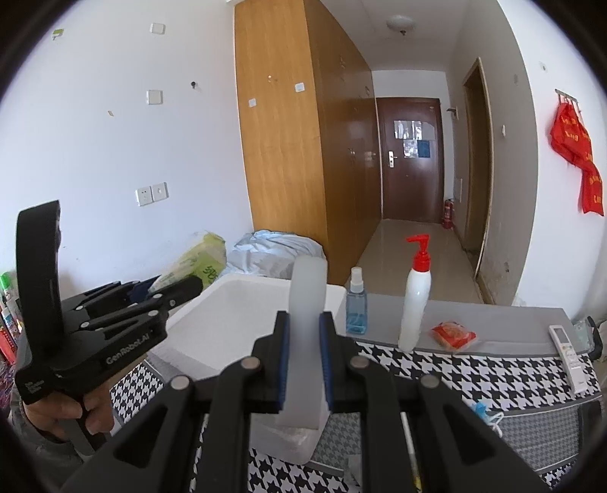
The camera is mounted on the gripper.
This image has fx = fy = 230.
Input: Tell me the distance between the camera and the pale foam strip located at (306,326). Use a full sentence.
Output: The pale foam strip located at (306,326) has a depth from the camera of 11.9 cm.
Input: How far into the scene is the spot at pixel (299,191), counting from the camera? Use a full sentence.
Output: The estimated depth of the spot at pixel (299,191) from the camera is 144.2 cm.
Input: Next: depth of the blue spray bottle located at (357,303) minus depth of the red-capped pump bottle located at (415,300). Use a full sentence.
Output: Relative to the camera, the blue spray bottle located at (357,303) is deeper than the red-capped pump bottle located at (415,300) by 8.6 cm.
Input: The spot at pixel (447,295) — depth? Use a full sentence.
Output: From the viewpoint of this photo, the spot at pixel (447,295) is 162.0 cm away.
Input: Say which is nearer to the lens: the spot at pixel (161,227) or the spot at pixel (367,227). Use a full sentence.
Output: Comparing how far the spot at pixel (161,227) and the spot at pixel (367,227) are from the camera, the nearer is the spot at pixel (161,227).
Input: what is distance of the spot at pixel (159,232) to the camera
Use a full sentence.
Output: Looking through the camera, the spot at pixel (159,232) is about 102.2 cm away.
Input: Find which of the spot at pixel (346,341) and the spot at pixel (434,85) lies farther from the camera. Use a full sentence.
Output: Depth comparison of the spot at pixel (346,341) and the spot at pixel (434,85): the farther is the spot at pixel (434,85).
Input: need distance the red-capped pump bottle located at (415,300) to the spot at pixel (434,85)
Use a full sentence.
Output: The distance from the red-capped pump bottle located at (415,300) to the spot at pixel (434,85) is 386.9 cm.
